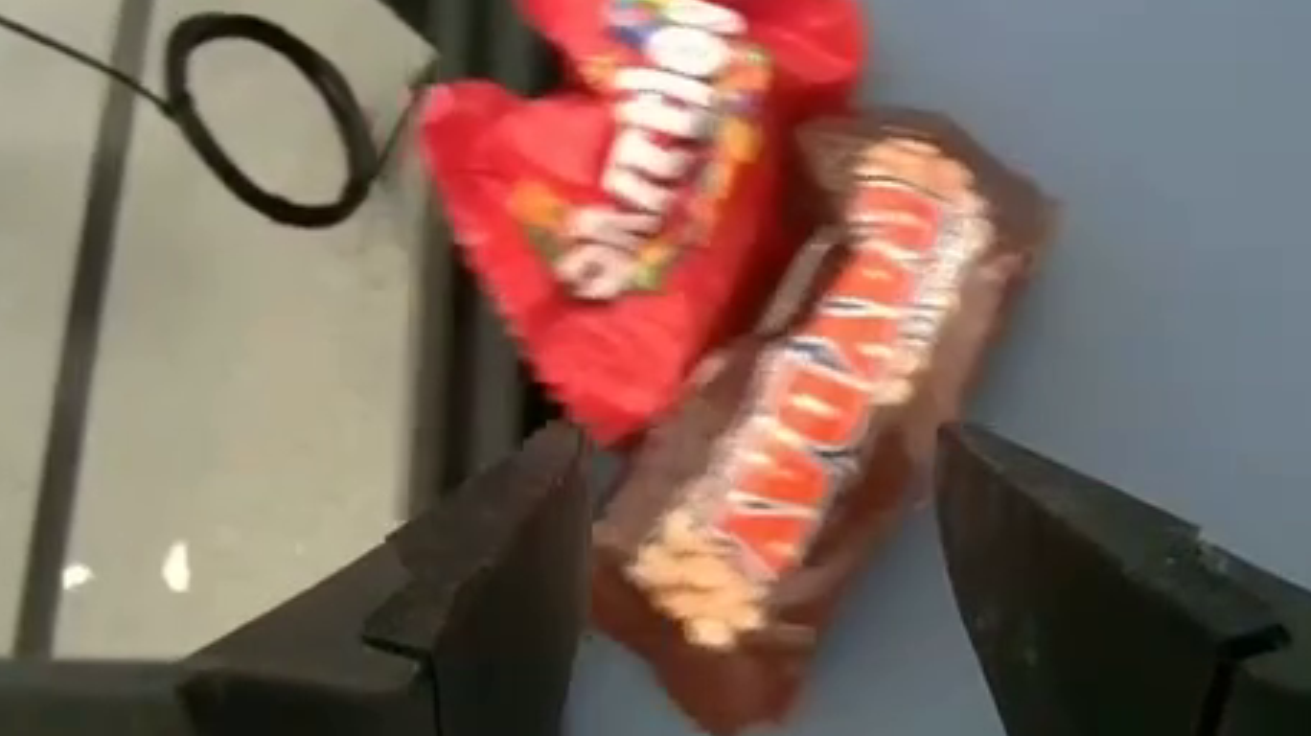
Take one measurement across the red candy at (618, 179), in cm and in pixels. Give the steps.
Actual size ~ 5.9 cm
Edges: (425, 108), (794, 245)
Size in the image = sqrt((794 - 425)**2 + (245 - 108)**2) = 394 px
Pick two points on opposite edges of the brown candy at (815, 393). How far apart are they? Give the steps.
Actual size ~ 8.3 cm
Edges: (664, 686), (955, 124)
Size in the image = sqrt((955 - 664)**2 + (686 - 124)**2) = 633 px
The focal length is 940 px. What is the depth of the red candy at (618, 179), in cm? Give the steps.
Distance = focal length * actual size / size in the image = 940 * 5.9 / 394 = 14.1 cm
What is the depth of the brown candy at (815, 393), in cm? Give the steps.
Distance = focal length * actual size / size in the image = 940 * 8.3 / 633 = 12.3 cm
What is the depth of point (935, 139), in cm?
12.5
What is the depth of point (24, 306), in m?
1.419
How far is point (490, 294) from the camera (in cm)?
14.5
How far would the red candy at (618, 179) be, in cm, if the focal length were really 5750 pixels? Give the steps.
Distance = focal length * actual size / size in the image = 5750 * 5.9 / 394 = 86.1 cm
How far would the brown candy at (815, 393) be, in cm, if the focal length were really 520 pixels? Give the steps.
Distance = focal length * actual size / size in the image = 520 * 8.3 / 633 = 6.8 cm
